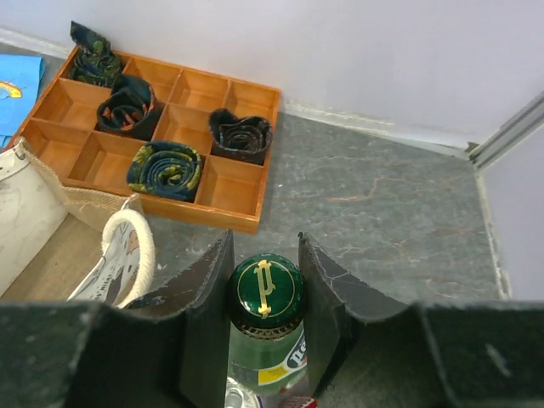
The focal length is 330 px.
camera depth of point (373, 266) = 19.6in
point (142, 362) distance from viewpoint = 1.6in
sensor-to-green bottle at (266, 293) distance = 4.5in
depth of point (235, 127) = 20.2in
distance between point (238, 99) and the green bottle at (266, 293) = 20.9in
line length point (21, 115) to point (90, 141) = 5.6in
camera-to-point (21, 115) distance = 19.7in
